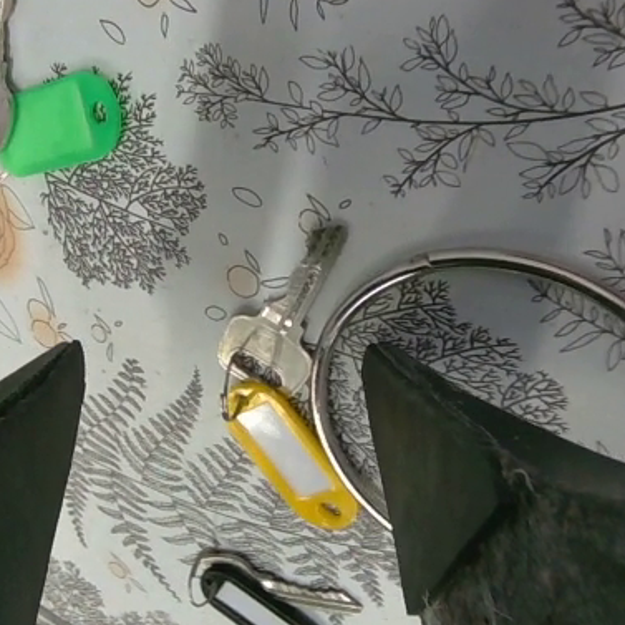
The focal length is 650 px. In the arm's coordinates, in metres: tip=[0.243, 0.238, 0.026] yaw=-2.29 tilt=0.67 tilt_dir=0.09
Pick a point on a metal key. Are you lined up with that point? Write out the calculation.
Metal key: pixel (261, 345)
Spot straight below the gripper: (264, 319)
Error right in the picture ≈ -0.001 m
Error up in the picture ≈ -0.008 m
Picture right, in the arm's axes = (cos(yaw), sin(yaw)) = (cos(-2.29), sin(-2.29)) = (-0.659, -0.752)
Picture up, in the arm's axes = (-sin(yaw), cos(yaw)) = (0.752, -0.659)
Move = error right × picture right + error up × picture up = -0.001 × (-0.659, -0.752) + (-0.008) × (0.752, -0.659) = (-0.005, 0.006) m
Target = tip + move = (0.243, 0.238) + (-0.005, 0.006) = (0.238, 0.244) m
Length of the move = √((-0.005)² + 0.006²) = 0.008 m
Lined up (within 0.02 m)? 0.008 < 0.02, so yes
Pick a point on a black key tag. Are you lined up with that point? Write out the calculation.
Black key tag: pixel (234, 594)
Spot straight below the gripper: (264, 319)
Error right in the picture ≈ -0.007 m
Error up in the picture ≈ -0.101 m
Picture right, in the arm's axes = (cos(yaw), sin(yaw)) = (cos(-2.29), sin(-2.29)) = (-0.659, -0.752)
Picture up, in the arm's axes = (-sin(yaw), cos(yaw)) = (0.752, -0.659)
Move = error right × picture right + error up × picture up = -0.007 × (-0.659, -0.752) + (-0.101) × (0.752, -0.659) = (-0.071, 0.072) m
Target = tip + move = (0.243, 0.238) + (-0.071, 0.072) = (0.172, 0.310) m
Length of the move = √((-0.071)² + 0.072²) = 0.101 m
Lined up (within 0.02 m)? 0.101 ≥ 0.02, so no
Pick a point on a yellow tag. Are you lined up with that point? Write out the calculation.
Yellow tag: pixel (282, 445)
Spot straight below the gripper: (264, 319)
Error right in the picture ≈ 0.007 m
Error up in the picture ≈ -0.035 m
Picture right, in the arm's axes = (cos(yaw), sin(yaw)) = (cos(-2.29), sin(-2.29)) = (-0.659, -0.752)
Picture up, in the arm's axes = (-sin(yaw), cos(yaw)) = (0.752, -0.659)
Move = error right × picture right + error up × picture up = 0.007 × (-0.659, -0.752) + (-0.035) × (0.752, -0.659) = (-0.031, 0.018) m
Target = tip + move = (0.243, 0.238) + (-0.031, 0.018) = (0.212, 0.256) m
Length of the move = √((-0.031)² + 0.018²) = 0.036 m
Lined up (within 0.02 m)? 0.036 ≥ 0.02, so no
